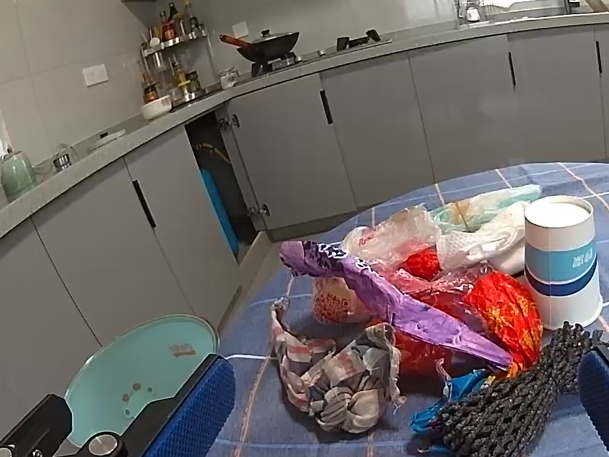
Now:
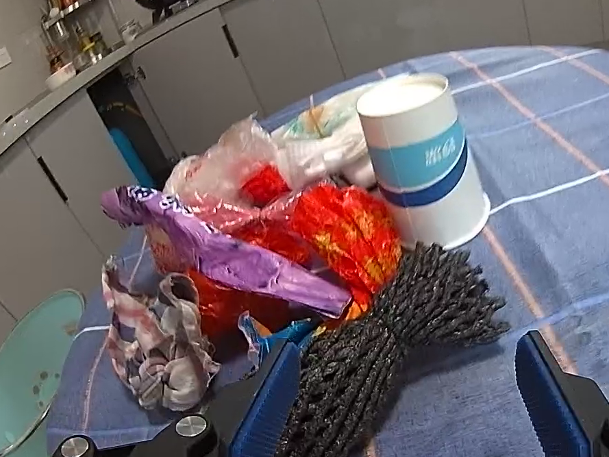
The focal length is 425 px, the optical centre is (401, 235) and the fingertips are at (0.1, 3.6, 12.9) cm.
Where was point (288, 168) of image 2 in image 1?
[445, 251]
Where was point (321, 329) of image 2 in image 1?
[492, 378]
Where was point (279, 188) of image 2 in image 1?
[434, 265]
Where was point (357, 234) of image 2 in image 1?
[519, 312]
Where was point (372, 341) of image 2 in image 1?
[542, 386]
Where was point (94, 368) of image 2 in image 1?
[253, 390]
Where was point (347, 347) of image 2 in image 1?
[525, 389]
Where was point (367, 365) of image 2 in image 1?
[538, 402]
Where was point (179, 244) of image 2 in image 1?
[371, 300]
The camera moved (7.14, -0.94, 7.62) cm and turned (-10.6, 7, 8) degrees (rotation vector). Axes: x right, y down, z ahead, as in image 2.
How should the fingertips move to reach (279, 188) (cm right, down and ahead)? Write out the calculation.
Match in image 1: (434, 265)
Lens distortion: small
Without the rotation = (434, 265) rotated by (10.6, -7, -8) degrees = (380, 185)
Disparity in x = 380 − 279 = 101 px
Pixels from centre = 380 − 401 = -21 px
Depth = (focal length × move right − pixels from centre × move ahead) ÷ disparity = (425 × 7.14 − (-21) × 7.62) ÷ 101 = (3034.5 − (-160.02)) ÷ 101 = 3194.52 ÷ 101 = 31.6 cm
Right of the camera ≈ -9.4 cm
Down from the camera ≈ -3.6 cm
Offset = (right, down, depth) − fingertips = (-9.4, -3.6, 31.6) − (0.1, 3.6, 12.9) = (-9.5, -7.2, 18.7) cm
Would closing now pinch that exact spot? no
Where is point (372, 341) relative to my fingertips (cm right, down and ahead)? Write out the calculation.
Match in image 1: (542, 386)
Lens distortion: too large to triangulate
Depth by eye ≈ 16.5 cm
Right of the camera = (x − centre x) × depth ÷ focal length = (372 − 401) × 16.5 ÷ 425 = -1.1 cm
Down from the camera = (y − centre y) × depth ÷ focal length = (341 − 235) × 16.5 ÷ 425 = 4.1 cm
Offset = (right, down, depth) − fingertips = (-1.1, 4.1, 16.5) − (0.1, 3.6, 12.9) = (-1.2, 0.5, 3.6) cm
Would closing now pinch that exact spot? no
